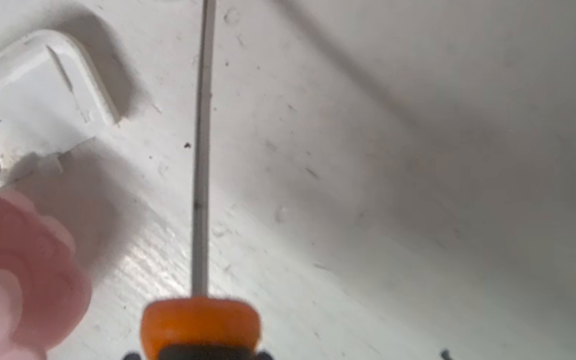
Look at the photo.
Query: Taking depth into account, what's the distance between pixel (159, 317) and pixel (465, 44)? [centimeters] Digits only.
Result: 8.8
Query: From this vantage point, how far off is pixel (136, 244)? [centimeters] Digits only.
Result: 13.8
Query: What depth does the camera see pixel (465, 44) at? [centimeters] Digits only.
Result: 12.0
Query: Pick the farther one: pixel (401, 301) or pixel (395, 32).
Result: pixel (401, 301)
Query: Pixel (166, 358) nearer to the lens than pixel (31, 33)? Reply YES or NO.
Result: YES
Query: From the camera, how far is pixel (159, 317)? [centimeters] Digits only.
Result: 8.1
